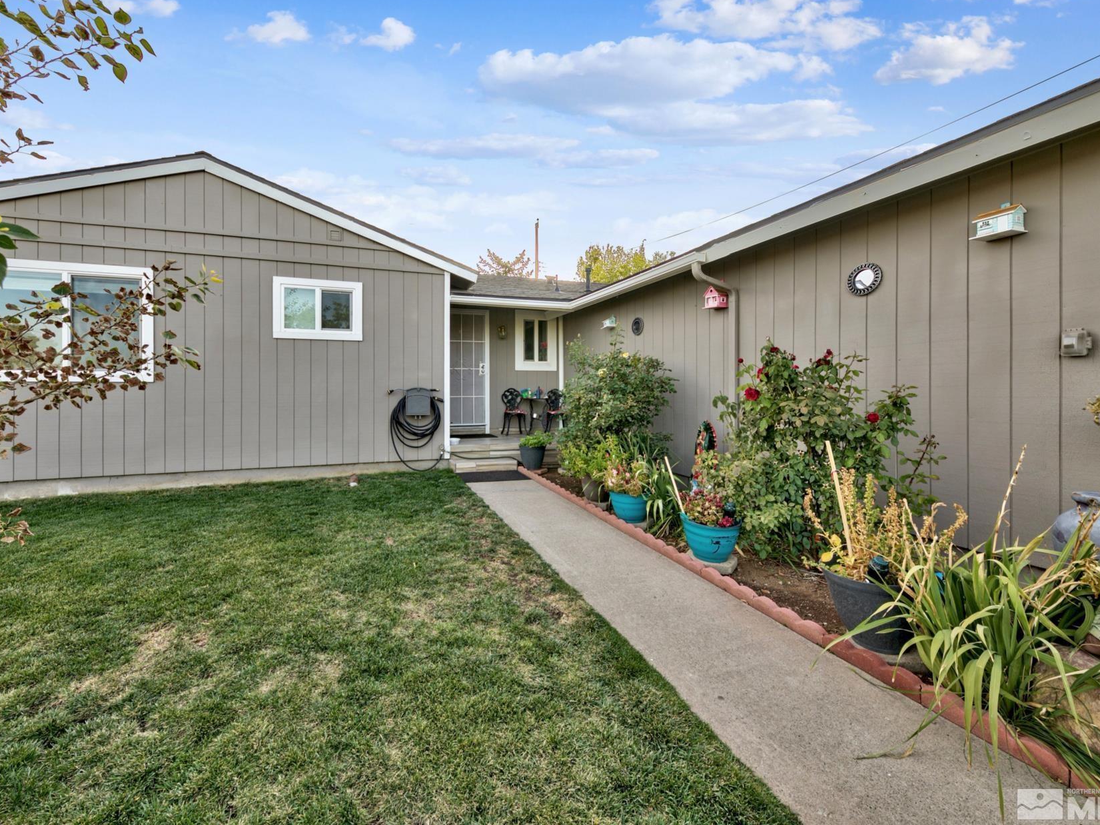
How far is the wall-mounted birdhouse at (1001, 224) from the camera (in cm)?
284.2
